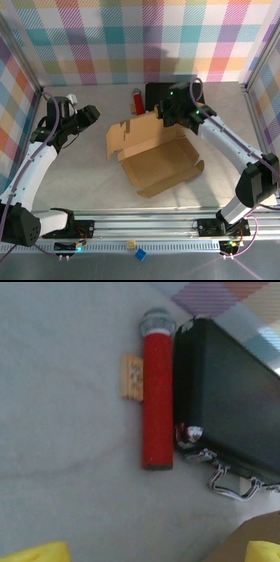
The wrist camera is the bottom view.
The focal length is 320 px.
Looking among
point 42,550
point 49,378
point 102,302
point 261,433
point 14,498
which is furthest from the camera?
point 261,433

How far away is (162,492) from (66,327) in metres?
0.241

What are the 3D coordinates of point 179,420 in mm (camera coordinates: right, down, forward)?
(52, -1, 426)

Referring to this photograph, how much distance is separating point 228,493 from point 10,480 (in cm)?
32.9

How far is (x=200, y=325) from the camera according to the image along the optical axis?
1.551 ft

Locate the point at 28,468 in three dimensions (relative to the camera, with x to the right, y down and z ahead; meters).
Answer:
(-0.111, 0.047, 0.327)

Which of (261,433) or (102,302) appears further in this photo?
(261,433)

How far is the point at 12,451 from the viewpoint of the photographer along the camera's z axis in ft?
1.054

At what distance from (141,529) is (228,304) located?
1.297ft

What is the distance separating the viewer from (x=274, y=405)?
54.6 centimetres

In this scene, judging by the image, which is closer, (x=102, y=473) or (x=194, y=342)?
(x=102, y=473)

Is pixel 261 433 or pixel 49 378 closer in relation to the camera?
pixel 49 378

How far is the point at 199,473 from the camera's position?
1.580 ft

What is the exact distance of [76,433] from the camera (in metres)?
0.370

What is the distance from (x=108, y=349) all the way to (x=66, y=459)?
161 millimetres

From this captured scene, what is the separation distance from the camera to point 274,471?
49.8cm

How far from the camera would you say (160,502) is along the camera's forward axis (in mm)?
420

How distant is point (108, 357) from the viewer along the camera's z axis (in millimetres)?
428

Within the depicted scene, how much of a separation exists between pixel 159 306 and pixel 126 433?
23.3 centimetres

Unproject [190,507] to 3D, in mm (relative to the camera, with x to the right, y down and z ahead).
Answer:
(72, 122, 451)

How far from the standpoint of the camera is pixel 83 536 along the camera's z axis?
0.343 metres

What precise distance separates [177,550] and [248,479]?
188 mm

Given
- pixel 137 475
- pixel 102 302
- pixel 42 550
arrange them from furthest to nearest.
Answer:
pixel 102 302, pixel 137 475, pixel 42 550
